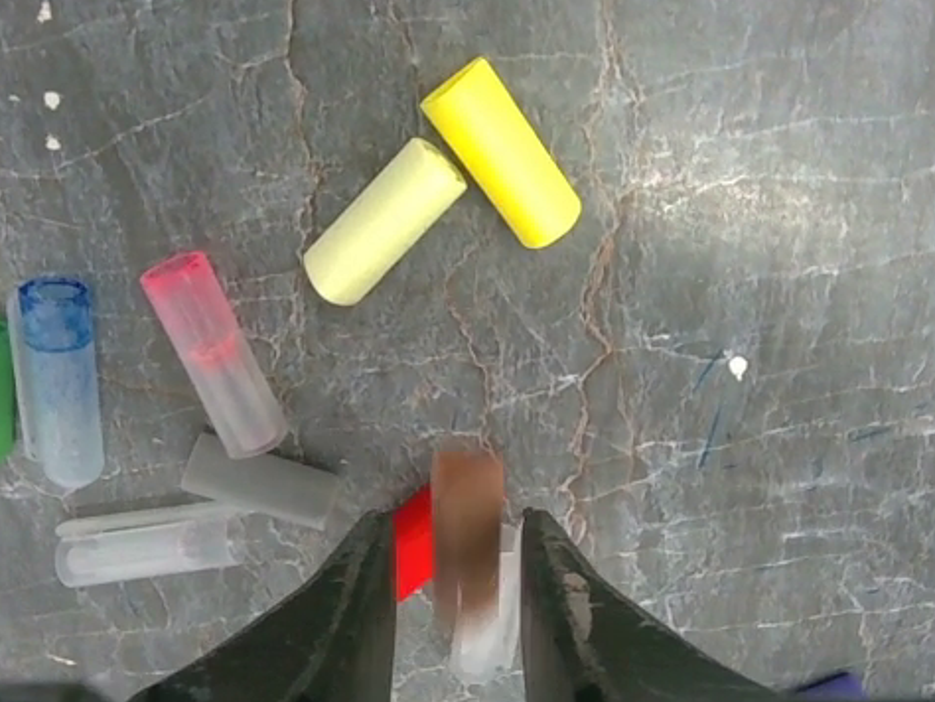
Input: Is the pink pen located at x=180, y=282 on the gripper's right or left side? Answer in JSON.
Output: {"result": "left"}
Input: how far till the fingertips are even with the pink pen
[centimetres] Answer in JSON.
Output: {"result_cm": 3.4}
